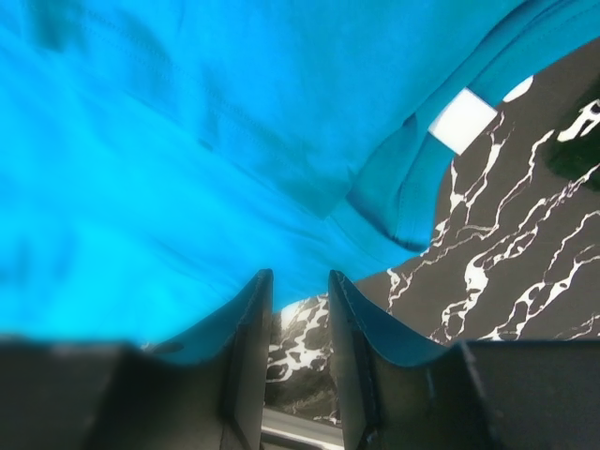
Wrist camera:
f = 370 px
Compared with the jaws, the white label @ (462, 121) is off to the right.
